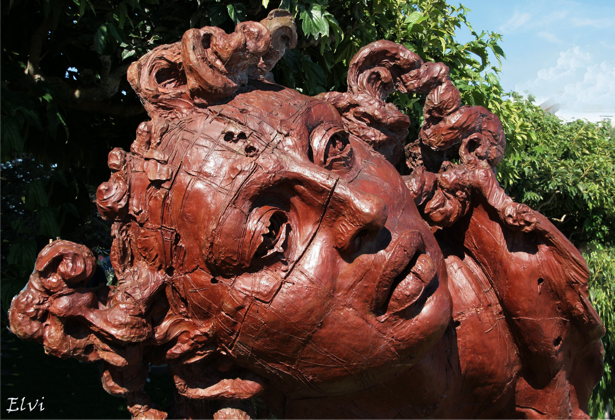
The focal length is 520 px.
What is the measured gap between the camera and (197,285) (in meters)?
1.89

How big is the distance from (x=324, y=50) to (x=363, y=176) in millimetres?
1626

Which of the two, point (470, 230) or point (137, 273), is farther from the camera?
point (470, 230)

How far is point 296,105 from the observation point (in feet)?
6.83

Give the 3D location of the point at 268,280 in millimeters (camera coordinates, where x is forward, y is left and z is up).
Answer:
(1803, 136, -245)

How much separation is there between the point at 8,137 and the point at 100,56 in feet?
2.92

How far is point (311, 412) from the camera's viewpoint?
2.22m

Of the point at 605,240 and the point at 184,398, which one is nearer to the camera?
the point at 184,398

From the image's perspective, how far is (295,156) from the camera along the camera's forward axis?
74.0 inches

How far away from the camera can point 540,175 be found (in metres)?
9.19

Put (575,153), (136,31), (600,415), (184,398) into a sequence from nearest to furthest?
(184,398)
(136,31)
(600,415)
(575,153)

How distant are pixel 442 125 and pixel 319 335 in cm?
126

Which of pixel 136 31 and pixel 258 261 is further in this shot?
pixel 136 31

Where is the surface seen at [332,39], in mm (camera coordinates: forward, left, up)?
(3467, -168, 1139)

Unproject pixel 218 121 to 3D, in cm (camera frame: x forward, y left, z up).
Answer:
(195, 34, 33)

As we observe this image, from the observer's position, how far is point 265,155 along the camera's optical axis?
1850 millimetres

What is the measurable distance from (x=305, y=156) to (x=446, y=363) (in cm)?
113

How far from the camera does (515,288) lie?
2.39 meters

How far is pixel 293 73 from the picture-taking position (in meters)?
3.52

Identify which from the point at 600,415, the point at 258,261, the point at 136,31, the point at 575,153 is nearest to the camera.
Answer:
the point at 258,261

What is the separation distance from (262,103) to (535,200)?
345 inches

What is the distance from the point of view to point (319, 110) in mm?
2123

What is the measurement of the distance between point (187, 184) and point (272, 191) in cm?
30
